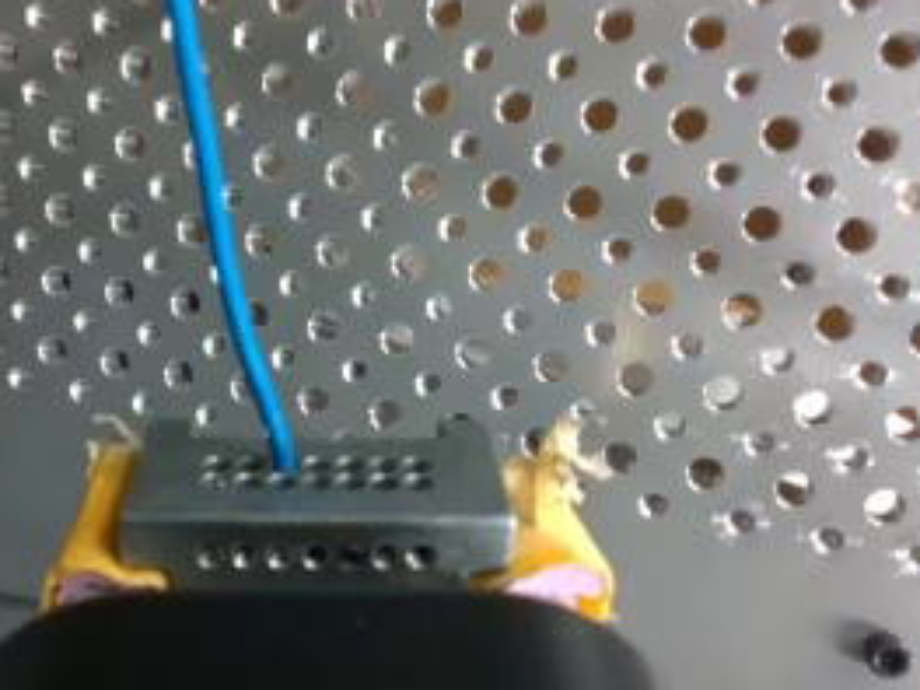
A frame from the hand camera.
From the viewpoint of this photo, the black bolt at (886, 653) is 248 mm away.
